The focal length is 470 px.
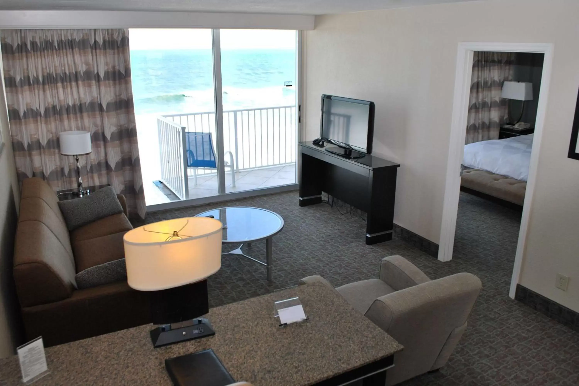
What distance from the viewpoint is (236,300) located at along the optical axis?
3.80 meters

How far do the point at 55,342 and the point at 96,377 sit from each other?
111 cm

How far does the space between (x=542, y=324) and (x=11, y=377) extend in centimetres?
339

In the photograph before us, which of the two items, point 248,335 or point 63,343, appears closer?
point 248,335

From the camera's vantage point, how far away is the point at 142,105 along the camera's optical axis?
18.2 ft

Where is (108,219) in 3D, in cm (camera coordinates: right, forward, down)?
(-165, 429, 25)

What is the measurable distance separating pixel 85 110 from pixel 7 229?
2.10 metres

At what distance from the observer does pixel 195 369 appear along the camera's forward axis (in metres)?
1.78

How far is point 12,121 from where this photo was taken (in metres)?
4.79

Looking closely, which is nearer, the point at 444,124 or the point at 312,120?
the point at 444,124

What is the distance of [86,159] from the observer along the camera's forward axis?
522 centimetres

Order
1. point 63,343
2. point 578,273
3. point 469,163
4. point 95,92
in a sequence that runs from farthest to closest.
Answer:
point 469,163 > point 95,92 > point 578,273 > point 63,343

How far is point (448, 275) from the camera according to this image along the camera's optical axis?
13.9ft

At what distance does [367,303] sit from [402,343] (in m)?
0.58

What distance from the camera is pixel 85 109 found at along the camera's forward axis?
200 inches

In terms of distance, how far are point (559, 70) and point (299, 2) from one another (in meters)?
1.87

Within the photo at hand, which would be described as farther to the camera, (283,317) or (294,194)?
(294,194)

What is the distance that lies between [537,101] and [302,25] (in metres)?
4.32

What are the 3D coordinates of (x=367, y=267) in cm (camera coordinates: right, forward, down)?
(72, 436, 69)

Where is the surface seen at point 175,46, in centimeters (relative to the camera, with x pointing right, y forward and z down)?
(-133, 548, -170)

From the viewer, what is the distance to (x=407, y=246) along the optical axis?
192 inches

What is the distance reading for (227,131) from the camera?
6.21 meters

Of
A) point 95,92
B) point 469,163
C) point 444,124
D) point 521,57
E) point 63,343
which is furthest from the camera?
point 521,57
